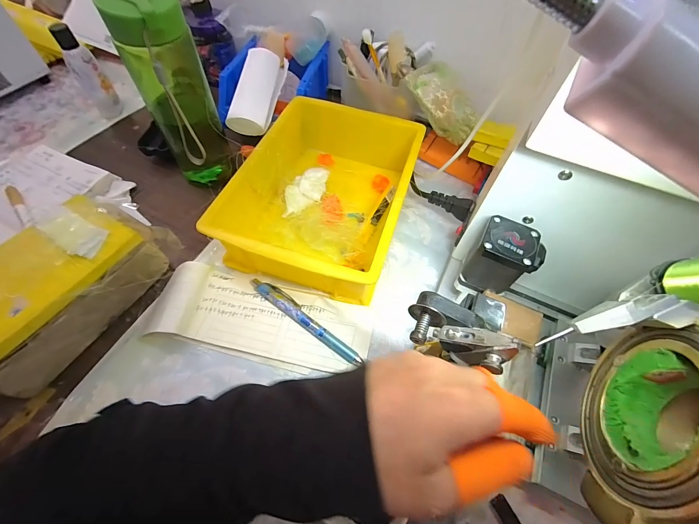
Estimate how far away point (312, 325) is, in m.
0.306
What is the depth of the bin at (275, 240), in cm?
36.3
